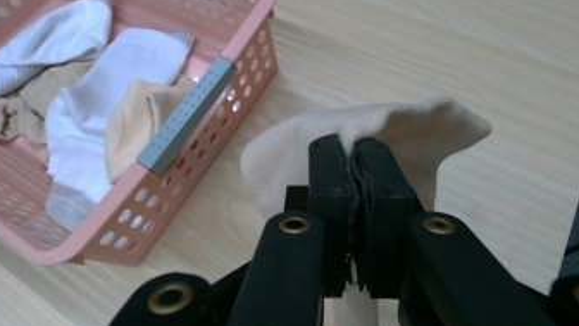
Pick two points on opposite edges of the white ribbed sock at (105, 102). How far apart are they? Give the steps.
Physical size ≈ 16.7 cm
Opposite edges: (46, 203), (149, 30)
Apparent size = √((149 − 46)² + (203 − 30)²) = 201 px
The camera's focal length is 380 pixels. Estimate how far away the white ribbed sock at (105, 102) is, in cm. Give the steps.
Distance from the camera = focal length × physical size ÷ apparent size = 380 × 16.7 ÷ 201 = 31.6 cm
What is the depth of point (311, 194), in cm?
7.9
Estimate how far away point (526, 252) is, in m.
0.241
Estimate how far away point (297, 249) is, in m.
0.065
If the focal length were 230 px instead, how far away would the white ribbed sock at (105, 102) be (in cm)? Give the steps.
Distance from the camera = focal length × physical size ÷ apparent size = 230 × 16.7 ÷ 201 = 19.1 cm
